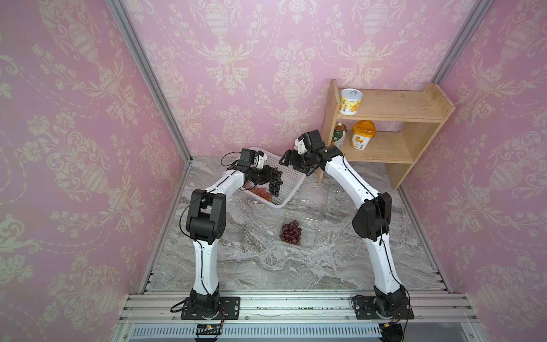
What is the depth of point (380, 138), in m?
1.02
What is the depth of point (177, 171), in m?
1.16
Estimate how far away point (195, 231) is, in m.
0.58
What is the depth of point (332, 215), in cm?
96.6
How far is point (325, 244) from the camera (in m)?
0.91
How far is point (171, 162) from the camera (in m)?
1.09
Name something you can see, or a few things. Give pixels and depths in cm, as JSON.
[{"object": "yellow lidded cup", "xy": [363, 130], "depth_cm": 89.6}, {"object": "yellow can white lid", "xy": [350, 101], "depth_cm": 73.2}]
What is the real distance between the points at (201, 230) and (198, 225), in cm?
1.4
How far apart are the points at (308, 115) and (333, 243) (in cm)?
61.0
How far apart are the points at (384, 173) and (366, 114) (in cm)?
50.8
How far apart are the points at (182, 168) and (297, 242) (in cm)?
80.7
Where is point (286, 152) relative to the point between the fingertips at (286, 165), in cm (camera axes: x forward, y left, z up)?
-8.5, 0.2, 4.6
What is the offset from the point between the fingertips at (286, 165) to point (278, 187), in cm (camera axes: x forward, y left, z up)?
4.8, 3.5, -10.3
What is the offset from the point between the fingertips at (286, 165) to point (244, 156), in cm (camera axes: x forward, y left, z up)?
-10.7, 17.0, 2.6
